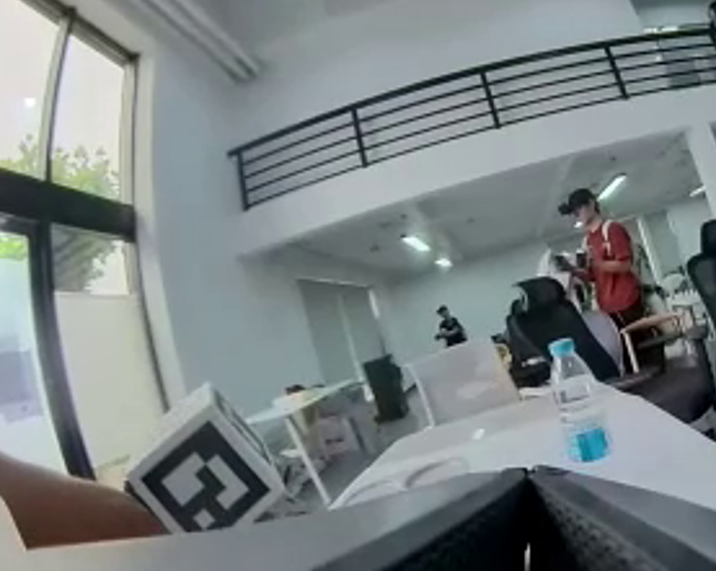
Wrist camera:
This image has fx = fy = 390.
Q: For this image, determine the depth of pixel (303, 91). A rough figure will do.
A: 13 ft
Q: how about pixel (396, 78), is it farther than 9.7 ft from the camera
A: Yep
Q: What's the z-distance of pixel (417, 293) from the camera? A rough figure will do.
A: 17 ft
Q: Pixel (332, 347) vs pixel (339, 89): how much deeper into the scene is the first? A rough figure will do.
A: 4 ft
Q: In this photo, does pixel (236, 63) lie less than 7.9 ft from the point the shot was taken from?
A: Nope
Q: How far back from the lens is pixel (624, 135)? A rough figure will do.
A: 9 ft
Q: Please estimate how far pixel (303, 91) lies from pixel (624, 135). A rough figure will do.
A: 11 ft
